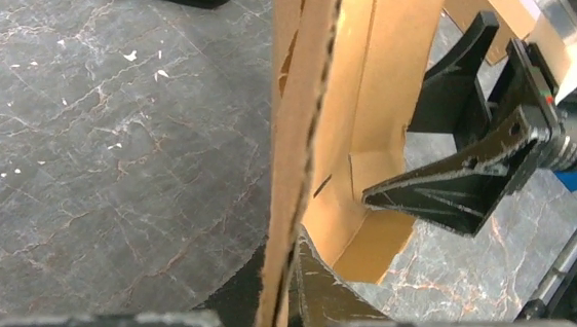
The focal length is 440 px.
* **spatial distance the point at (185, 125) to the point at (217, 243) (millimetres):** 90
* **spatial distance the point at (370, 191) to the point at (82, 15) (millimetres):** 241
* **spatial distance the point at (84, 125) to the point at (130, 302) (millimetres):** 117
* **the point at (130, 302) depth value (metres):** 0.25
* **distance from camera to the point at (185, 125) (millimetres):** 324
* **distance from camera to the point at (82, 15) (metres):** 0.32
